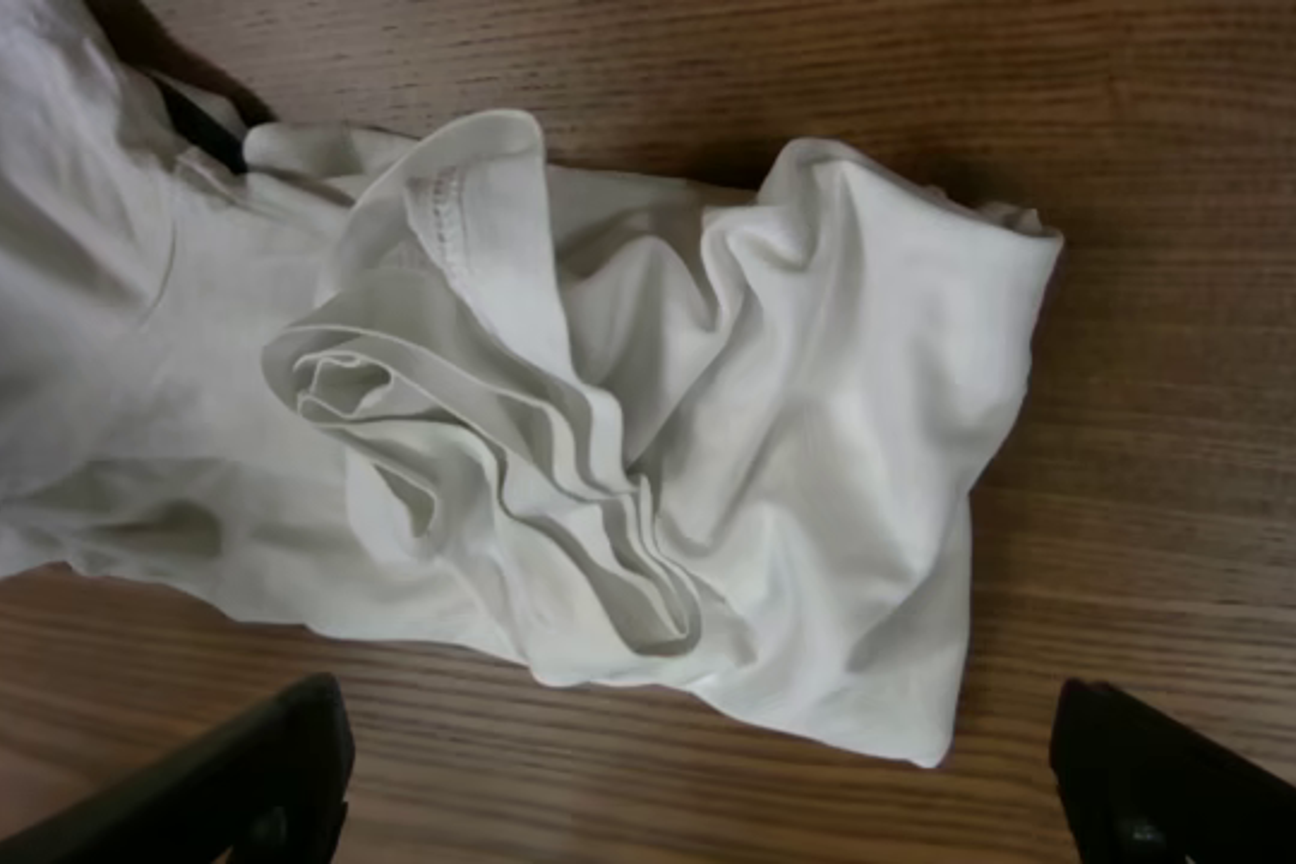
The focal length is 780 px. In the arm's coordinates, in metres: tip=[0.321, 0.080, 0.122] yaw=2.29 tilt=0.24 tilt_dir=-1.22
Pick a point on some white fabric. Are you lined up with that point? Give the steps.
White fabric: at (606, 464)
Spot straight below the gripper: (808, 447)
Offset right in the image: about -0.046 m
Offset up in the image: about -0.004 m
Image right, in the arm's axes = (cos(yaw), sin(yaw)) = (cos(2.29), sin(2.29)) = (-0.659, 0.752)
Image up, in the arm's axes = (-sin(yaw), cos(yaw)) = (-0.752, -0.659)
Move = offset right * image right + offset up * image up = -0.046 * (-0.659, 0.752) + (-0.004) * (-0.752, -0.659) = (0.033, -0.032) m
Target = tip + move = (0.321, 0.080) + (0.033, -0.032) = (0.354, 0.048) m
Distance to move = sqrt(0.033^2 + (-0.032)^2) = 0.046 m
Lined up (within 0.02 m)? 0.046 >= 0.02, so no
